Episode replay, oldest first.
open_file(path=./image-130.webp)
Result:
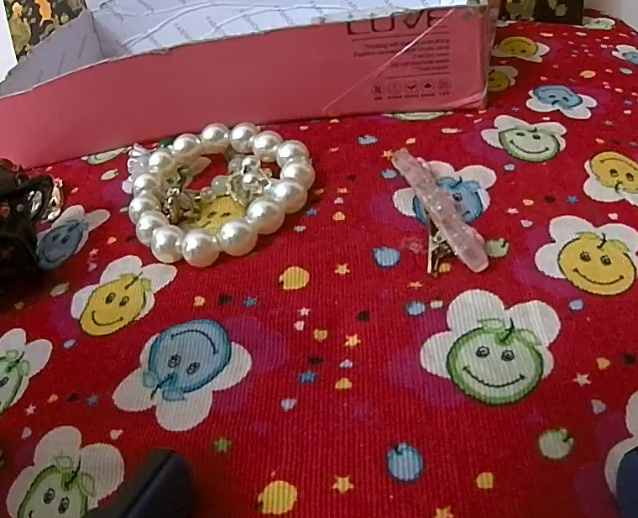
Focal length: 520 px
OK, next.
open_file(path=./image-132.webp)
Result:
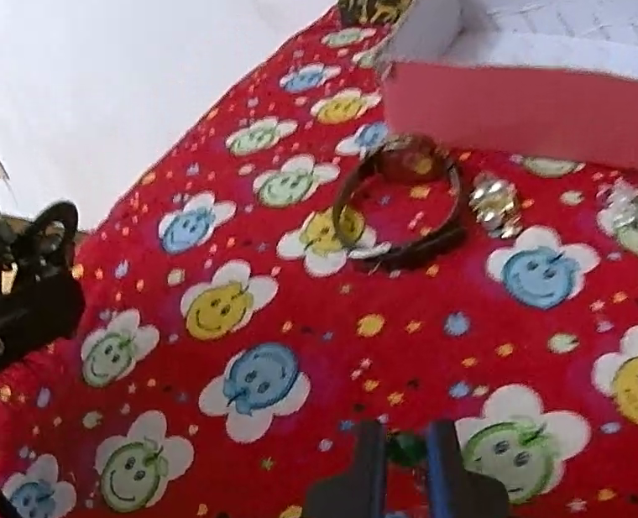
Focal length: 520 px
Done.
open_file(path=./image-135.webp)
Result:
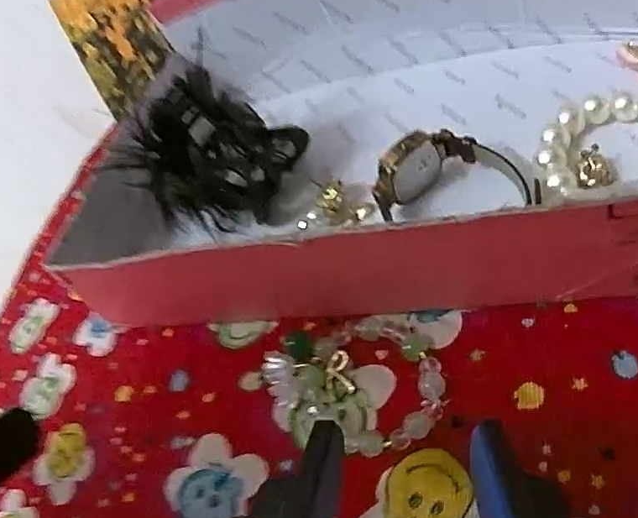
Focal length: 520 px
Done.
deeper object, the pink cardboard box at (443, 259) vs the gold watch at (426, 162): the gold watch
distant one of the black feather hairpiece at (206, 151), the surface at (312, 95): the surface at (312, 95)
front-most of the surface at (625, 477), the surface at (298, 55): the surface at (625, 477)
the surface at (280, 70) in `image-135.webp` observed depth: 29.5 centimeters
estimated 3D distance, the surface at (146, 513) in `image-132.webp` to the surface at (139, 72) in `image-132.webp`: 64.7 centimeters
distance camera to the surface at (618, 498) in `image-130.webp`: 8.9 centimeters
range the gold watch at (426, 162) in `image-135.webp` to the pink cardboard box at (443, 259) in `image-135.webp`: 6.2 centimeters
